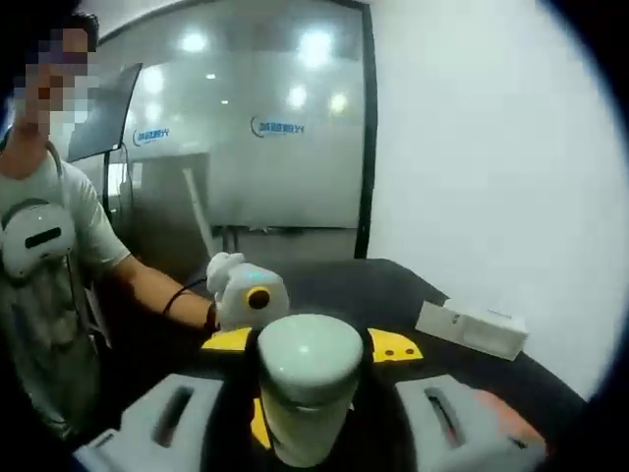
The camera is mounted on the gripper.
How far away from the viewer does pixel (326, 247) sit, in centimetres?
101.7 cm or so.
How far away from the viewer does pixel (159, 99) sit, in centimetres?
66.2 cm or so.
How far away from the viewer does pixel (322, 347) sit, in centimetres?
8.6 cm or so.
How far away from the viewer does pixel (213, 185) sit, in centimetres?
84.7 cm or so.
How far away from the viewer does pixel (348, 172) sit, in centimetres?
93.9 cm or so.
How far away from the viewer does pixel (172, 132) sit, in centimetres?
73.2 cm or so.
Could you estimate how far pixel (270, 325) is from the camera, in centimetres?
Roughly 10.4 cm from the viewpoint.
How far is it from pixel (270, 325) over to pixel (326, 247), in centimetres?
Roughly 91.8 cm in a straight line.
